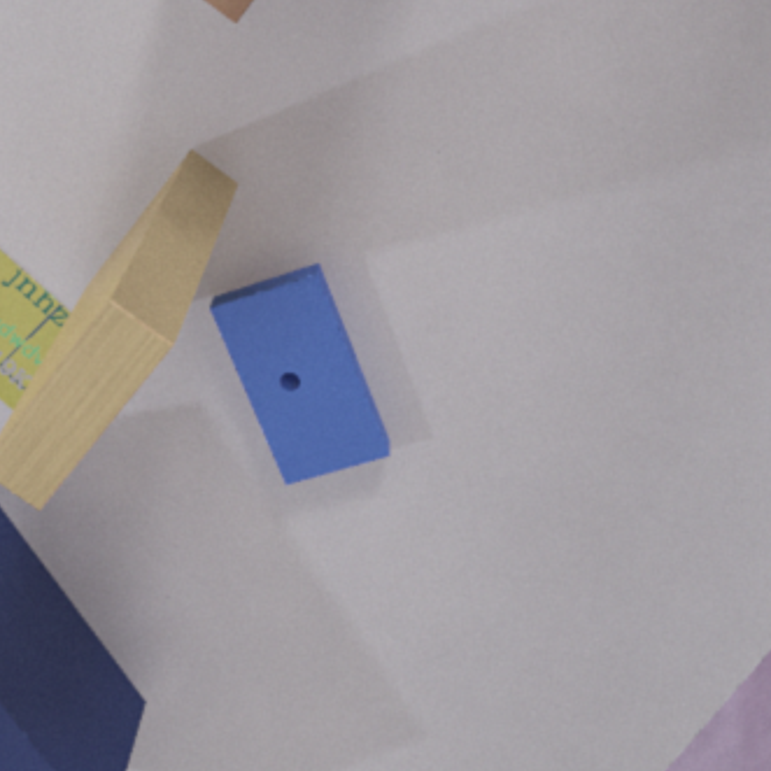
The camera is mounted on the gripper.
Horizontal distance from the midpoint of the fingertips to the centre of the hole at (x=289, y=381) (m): 0.198
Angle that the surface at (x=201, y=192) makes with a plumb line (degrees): 0
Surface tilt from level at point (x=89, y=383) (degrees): 0
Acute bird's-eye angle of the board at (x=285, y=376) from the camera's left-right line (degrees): 71
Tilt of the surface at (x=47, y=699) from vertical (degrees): 0
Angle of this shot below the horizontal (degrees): 63
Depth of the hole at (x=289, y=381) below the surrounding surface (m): 0.009
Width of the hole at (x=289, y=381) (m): 0.009
